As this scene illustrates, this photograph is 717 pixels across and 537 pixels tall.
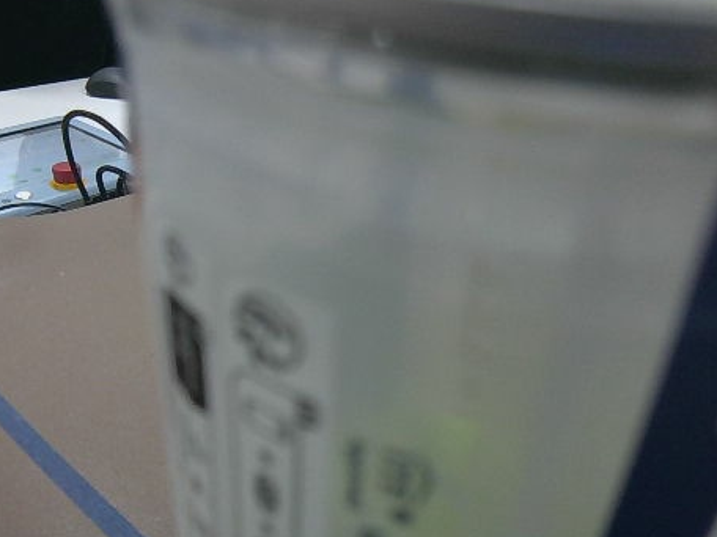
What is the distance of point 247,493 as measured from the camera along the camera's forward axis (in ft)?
0.59

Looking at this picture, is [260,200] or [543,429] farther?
[260,200]

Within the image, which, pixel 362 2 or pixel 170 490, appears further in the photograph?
pixel 170 490

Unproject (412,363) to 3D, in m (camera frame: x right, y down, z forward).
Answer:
(0.012, 0.021, 0.162)

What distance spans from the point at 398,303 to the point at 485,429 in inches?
1.31

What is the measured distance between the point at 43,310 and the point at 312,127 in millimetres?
299

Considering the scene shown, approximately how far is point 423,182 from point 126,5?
4.96 inches

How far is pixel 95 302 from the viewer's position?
17.02 inches

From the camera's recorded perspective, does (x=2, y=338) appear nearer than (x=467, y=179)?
No

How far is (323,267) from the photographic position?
172 millimetres

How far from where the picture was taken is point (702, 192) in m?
0.17

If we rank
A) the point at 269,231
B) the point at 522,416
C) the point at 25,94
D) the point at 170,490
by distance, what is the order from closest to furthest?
the point at 522,416 < the point at 269,231 < the point at 170,490 < the point at 25,94

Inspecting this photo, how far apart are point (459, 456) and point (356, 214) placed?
0.06 metres

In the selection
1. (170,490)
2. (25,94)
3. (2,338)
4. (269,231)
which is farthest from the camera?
(25,94)

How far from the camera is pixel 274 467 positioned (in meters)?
0.18

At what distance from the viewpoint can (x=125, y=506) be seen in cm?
29.7

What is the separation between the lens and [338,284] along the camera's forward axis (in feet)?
0.56

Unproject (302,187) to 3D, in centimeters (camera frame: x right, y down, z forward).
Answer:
(-1.4, -2.0, 17.8)

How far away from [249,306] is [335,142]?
0.151 feet

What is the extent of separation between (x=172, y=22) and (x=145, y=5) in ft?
0.05

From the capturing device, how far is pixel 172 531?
0.943 ft

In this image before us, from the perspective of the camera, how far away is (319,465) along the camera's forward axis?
0.17 m

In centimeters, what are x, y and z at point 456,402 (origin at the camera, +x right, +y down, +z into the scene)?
(2.1, 2.9, 15.9)
